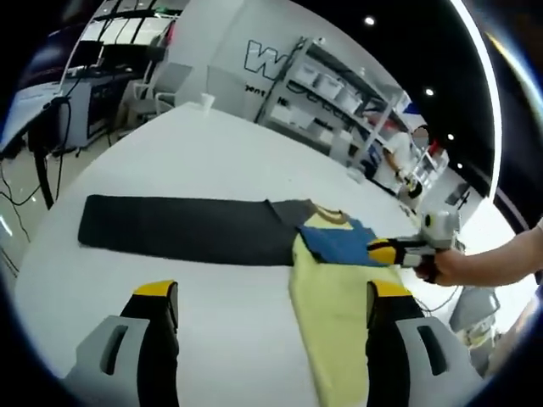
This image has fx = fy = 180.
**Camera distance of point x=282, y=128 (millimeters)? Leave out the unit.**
2449

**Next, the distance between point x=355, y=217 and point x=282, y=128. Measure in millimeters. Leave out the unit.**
2220

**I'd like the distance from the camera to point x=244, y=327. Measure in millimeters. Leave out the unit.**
155

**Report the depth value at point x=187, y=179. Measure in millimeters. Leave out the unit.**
300

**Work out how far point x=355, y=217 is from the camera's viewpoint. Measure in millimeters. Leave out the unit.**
542

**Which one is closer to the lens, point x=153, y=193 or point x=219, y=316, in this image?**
point x=219, y=316

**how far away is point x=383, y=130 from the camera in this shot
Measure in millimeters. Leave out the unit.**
2628

